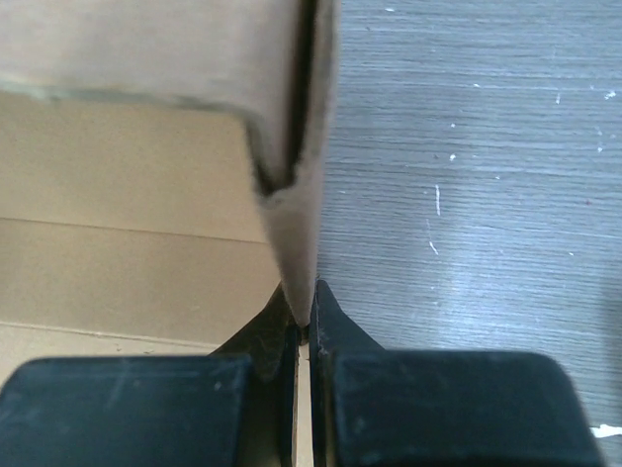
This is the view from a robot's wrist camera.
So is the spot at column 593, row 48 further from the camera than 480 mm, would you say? no
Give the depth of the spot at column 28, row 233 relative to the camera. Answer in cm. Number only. 23.2
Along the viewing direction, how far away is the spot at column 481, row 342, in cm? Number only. 21.2
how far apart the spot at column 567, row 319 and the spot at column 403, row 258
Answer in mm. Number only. 92
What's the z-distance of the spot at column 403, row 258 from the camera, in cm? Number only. 21.7
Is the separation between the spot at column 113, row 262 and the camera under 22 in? yes
